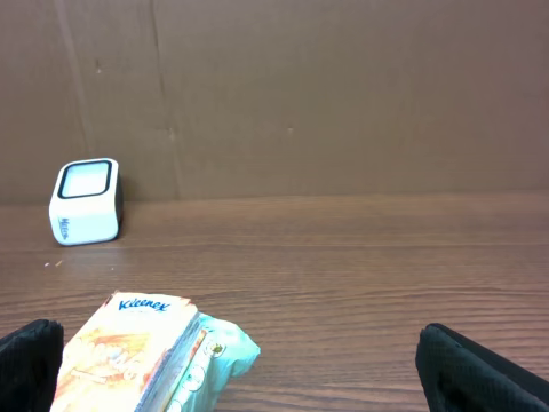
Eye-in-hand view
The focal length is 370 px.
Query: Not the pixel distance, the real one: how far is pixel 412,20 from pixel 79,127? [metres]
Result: approx. 0.531 m
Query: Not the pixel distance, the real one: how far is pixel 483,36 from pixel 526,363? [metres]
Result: approx. 0.429 m
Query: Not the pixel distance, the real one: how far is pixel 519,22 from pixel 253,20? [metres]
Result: approx. 0.360 m
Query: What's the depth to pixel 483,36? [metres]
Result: approx. 0.534 m
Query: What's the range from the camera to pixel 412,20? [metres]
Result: approx. 0.524 m
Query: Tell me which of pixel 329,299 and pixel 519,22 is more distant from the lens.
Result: pixel 519,22
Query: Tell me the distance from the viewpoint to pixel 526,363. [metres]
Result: approx. 0.318 m
